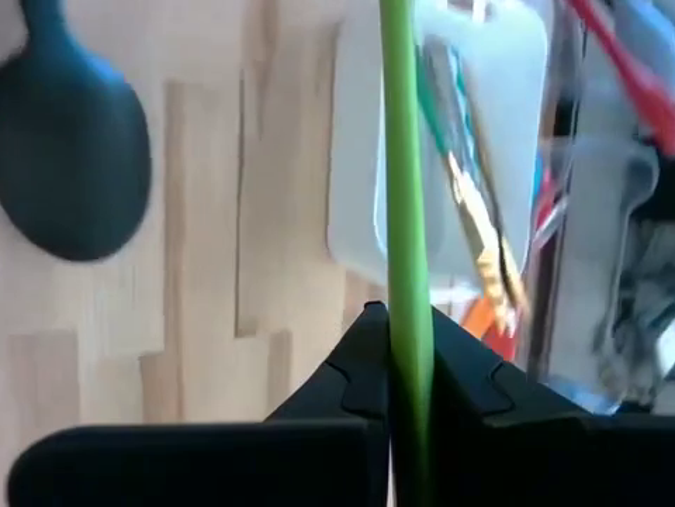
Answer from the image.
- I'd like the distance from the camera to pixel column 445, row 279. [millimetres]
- Pixel column 445, row 279 sits about 337 mm away.
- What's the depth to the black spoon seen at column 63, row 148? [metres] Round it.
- About 0.21 m from the camera.
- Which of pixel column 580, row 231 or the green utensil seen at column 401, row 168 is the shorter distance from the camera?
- The green utensil seen at column 401, row 168 is closest.
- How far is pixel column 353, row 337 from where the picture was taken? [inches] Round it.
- About 3 in from the camera.
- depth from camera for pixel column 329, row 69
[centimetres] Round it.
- It's 31 cm away.
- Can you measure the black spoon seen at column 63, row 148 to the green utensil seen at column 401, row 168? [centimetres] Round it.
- Looks like 19 cm.
